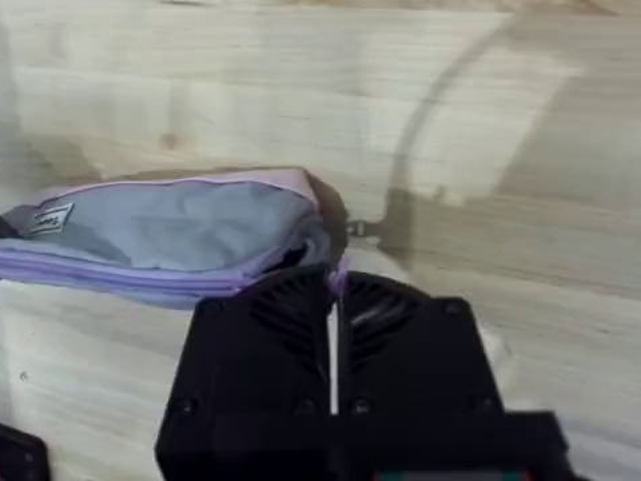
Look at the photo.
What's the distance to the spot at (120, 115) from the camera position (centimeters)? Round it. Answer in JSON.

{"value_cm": 34}

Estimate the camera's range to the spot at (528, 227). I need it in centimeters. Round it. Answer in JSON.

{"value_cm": 27}

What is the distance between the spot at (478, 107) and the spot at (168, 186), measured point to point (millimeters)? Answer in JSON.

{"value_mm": 189}

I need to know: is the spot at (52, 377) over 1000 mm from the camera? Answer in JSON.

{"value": false}

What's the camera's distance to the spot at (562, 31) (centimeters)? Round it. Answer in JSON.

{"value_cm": 24}

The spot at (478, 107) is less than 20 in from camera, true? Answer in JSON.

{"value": true}

